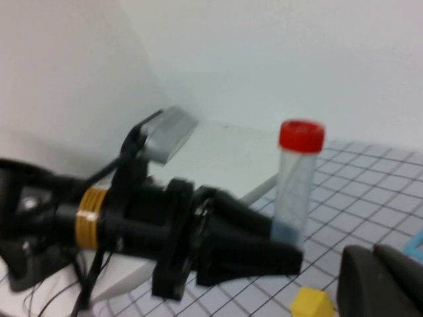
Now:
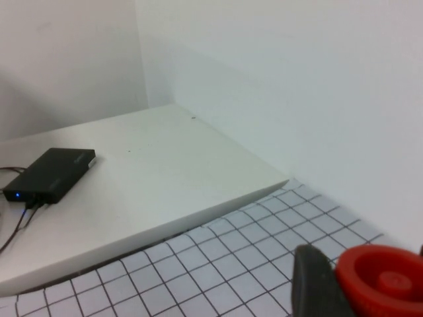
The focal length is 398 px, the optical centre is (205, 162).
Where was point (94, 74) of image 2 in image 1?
[131, 122]
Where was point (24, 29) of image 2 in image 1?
[66, 103]
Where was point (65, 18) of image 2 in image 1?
[95, 84]
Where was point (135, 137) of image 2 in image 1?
[180, 158]
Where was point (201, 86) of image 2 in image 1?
[221, 97]
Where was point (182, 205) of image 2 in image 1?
[232, 191]
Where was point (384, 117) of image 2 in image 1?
[369, 55]
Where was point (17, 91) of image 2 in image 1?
[74, 155]
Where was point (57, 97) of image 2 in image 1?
[107, 151]
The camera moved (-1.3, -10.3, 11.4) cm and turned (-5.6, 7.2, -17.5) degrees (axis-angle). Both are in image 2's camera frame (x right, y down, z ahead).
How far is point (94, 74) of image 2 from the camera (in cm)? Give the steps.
Match in image 1: (131, 122)
Lens distortion: small
Without the rotation = (131, 122) rotated by (5.6, -7.2, 17.5) degrees = (99, 52)
Shift in y = 52 - 74 = -22 px
Pixels from centre = 52 - 162 = -110 px
Depth = (focal length × move down - pixels from centre × move ahead) / shift = (398 × (-10.3) - (-110) × 11.4) / (-22) = (-4099.4 - (-1254)) / (-22) = -2845.4 / (-22) = 129.3 cm
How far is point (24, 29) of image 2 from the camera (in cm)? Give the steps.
Match in image 1: (66, 103)
Lens distortion: small
Without the rotation = (66, 103) rotated by (5.6, -7.2, 17.5) degrees = (36, 8)
Shift in y = 8 - 29 = -21 px
Pixels from centre = 8 - 162 = -154 px
Depth = (focal length × move down - pixels from centre × move ahead) / shift = (398 × (-10.3) - (-154) × 11.4) / (-21) = (-4099.4 - (-1755.6)) / (-21) = -2343.8 / (-21) = 111.6 cm
